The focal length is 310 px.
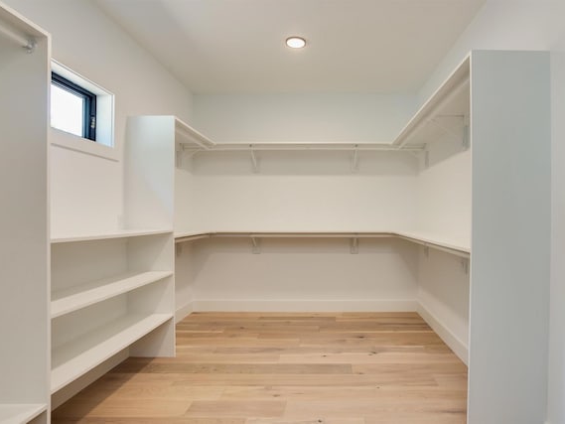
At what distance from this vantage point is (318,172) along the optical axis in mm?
3316

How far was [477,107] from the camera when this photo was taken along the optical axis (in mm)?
1374

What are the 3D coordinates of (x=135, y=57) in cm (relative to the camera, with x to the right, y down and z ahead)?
(-111, -117, 242)

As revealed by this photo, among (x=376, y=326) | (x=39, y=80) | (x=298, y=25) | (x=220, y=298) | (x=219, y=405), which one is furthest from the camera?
(x=220, y=298)

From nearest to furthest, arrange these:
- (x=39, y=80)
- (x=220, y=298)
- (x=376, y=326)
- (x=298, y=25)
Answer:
1. (x=39, y=80)
2. (x=298, y=25)
3. (x=376, y=326)
4. (x=220, y=298)

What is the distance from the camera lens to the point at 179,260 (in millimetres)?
3096

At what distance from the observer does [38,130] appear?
4.13ft

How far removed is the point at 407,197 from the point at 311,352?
6.16 ft

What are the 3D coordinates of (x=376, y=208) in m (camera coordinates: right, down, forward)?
(1.00, -0.04, 3.28)

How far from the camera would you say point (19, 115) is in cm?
126

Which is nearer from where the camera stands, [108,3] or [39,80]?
[39,80]

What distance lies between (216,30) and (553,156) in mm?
2148

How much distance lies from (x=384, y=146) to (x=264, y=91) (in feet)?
4.51

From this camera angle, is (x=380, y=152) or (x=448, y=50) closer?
(x=448, y=50)

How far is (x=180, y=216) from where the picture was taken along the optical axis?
3.07 metres

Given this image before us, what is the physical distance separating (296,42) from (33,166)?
73.6 inches

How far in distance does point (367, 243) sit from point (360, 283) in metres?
0.43

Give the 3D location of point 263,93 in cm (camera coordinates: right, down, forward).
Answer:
(-20, -126, 335)

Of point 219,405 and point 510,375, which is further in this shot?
point 219,405

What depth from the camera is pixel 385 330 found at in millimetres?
2743

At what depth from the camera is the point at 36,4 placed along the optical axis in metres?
1.60

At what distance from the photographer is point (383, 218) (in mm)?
3270

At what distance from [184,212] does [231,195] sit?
0.52 meters
